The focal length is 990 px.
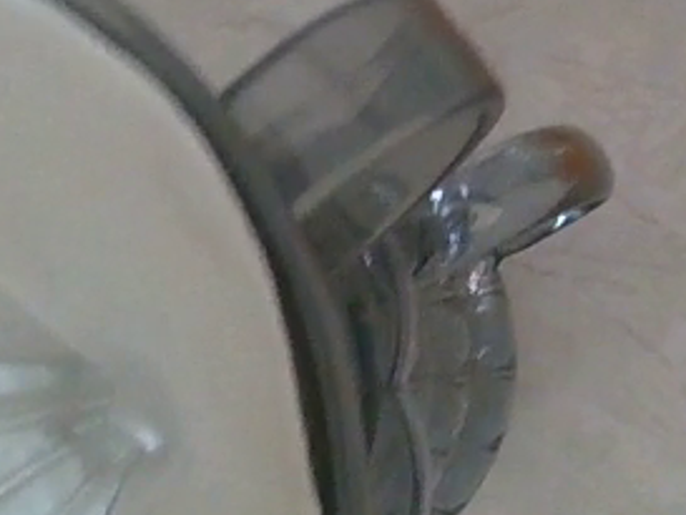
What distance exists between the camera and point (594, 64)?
23.8 cm

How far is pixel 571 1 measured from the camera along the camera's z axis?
0.787 feet

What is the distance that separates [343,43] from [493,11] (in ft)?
0.539

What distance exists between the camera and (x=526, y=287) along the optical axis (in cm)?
24.0

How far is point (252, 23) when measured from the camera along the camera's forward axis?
0.257m

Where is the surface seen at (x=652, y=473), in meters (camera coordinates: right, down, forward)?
(0.073, 0.051, 0.232)

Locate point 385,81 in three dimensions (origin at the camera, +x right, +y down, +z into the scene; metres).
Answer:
(0.004, -0.016, 0.089)

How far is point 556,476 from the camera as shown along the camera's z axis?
0.237m

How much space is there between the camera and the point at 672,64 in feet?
0.769

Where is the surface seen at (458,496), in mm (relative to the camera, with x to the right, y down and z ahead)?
(26, 54, 224)

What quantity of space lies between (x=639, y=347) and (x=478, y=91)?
15.7 cm

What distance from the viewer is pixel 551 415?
0.238 meters

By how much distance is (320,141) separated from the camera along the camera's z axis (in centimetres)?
8.6

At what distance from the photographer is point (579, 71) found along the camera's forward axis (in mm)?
239
